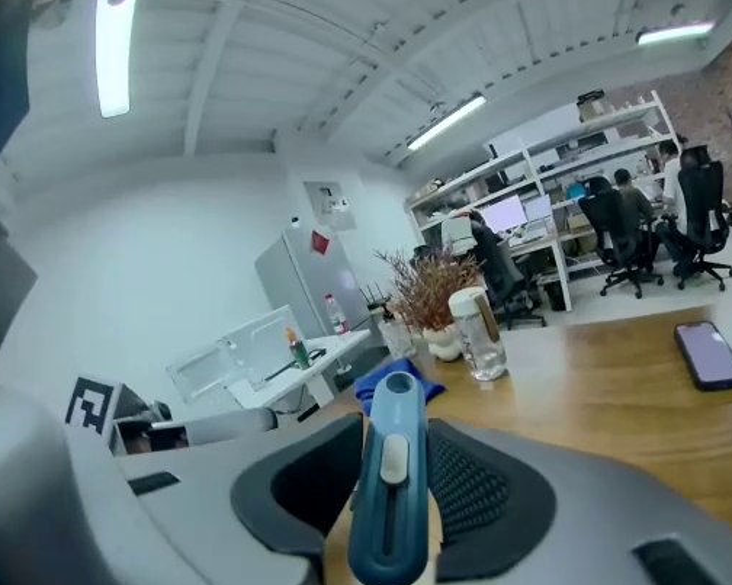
### Give me the range from the camera to the slim blue plastic utility knife @ (387, 494).
76 mm.

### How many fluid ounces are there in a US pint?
16 US fluid ounces

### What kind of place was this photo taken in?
It looks like an office or workshop with white walls, desks and shelving.

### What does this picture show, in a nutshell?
It shows a gripper holding a blue handheld tool by a wooden table, with people working at desks in the background.

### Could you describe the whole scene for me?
A gripper holds a blue tool with a grey slider near a wooden table, where a phone, a clear bottle, a blue cloth and a vase of dried reddish plants sit. Behind it are a white side table with bottles on it and a tall grey fridge-like cabinet with something red stuck on it. On the right, people sit in black office chairs by desks and tall white shelves.

